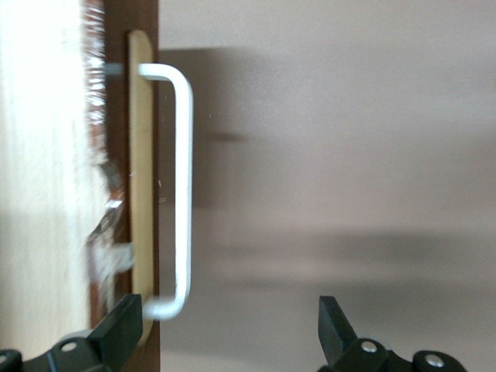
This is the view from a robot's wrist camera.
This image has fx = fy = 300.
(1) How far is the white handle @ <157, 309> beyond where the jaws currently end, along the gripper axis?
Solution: about 3.9 centimeters
